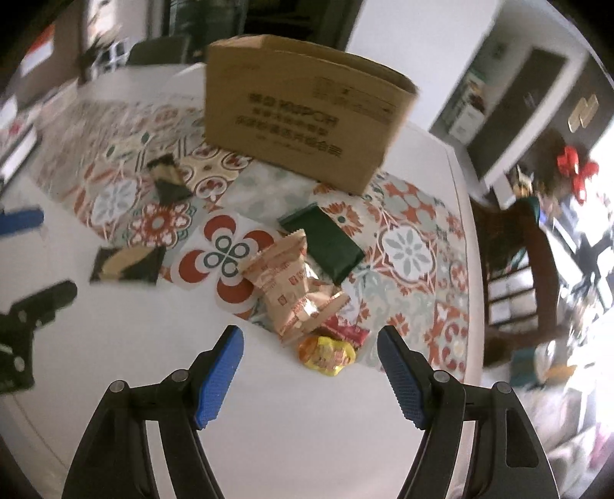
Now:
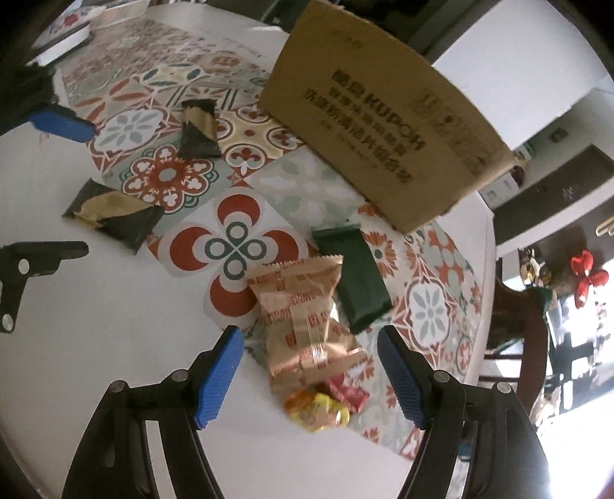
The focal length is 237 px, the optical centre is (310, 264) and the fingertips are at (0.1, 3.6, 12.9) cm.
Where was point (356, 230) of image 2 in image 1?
[315, 208]
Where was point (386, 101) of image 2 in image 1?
[294, 101]
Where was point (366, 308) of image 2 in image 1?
[342, 263]
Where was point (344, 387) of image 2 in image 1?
[340, 327]
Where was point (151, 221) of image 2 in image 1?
[158, 259]
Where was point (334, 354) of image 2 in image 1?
[320, 302]
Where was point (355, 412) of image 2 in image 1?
[359, 346]
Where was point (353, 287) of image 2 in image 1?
[325, 251]
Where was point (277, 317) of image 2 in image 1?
[267, 288]
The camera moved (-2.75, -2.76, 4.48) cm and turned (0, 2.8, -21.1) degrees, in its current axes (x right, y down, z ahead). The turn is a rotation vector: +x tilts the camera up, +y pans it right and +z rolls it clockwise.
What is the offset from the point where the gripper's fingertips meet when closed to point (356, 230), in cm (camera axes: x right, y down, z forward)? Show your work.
Same point in image 1: (315, 208)
Lens distortion: small
With the camera's turn undone = (315, 208) rotated by (0, -2.8, 21.1) degrees = (323, 212)
Shift in x = 323 − 356 = -33 px
Pixels from centre = 323 − 310 = 13 px
Depth = (focal length × move right − pixels from centre × move ahead) / shift = (237 × (-2.75) − 13 × 4.48) / (-33) = (-651.75 − 58.24) / (-33) = -709.99 / (-33) = 21.5 cm
Right of the camera = (x − centre x) × depth / focal length = (356 − 310) × 21.5 / 237 = 4.2 cm
Down from the camera = (y − centre y) × depth / focal length = (230 − 264) × 21.5 / 237 = -3.1 cm
Offset = (right, down, depth) − fingertips = (4.2, -3.1, 21.5) − (0.1, 3.6, 12.9) = (4.1, -6.7, 8.6) cm
Between the fingers? no
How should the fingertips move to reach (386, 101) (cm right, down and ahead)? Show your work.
Same point in image 1: (294, 101)
Lens distortion: too large to triangulate
Depth ≈ 15.5 cm
Right of the camera ≈ 6.2 cm
Down from the camera ≈ -13.4 cm
Offset = (right, down, depth) − fingertips = (6.2, -13.4, 15.5) − (0.1, 3.6, 12.9) = (6.1, -17.0, 2.6) cm
Between the fingers? no
